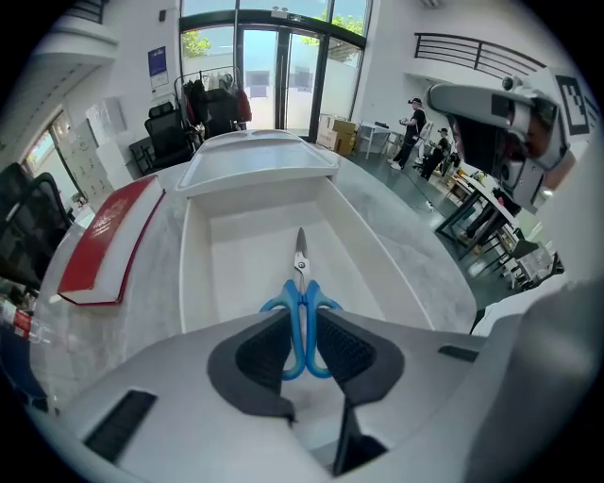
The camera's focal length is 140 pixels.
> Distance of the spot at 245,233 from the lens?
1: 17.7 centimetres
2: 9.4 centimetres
1
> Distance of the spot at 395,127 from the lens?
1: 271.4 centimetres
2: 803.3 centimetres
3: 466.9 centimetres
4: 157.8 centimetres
1
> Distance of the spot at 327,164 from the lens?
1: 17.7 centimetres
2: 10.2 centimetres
1
